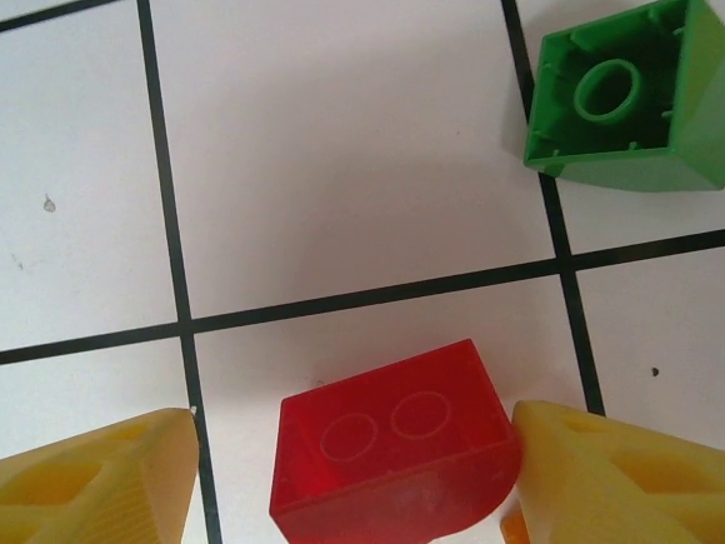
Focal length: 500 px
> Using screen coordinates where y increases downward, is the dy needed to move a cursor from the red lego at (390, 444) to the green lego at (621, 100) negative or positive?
negative
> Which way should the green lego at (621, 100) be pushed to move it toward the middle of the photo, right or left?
left
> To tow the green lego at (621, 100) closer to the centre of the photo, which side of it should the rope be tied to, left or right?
left
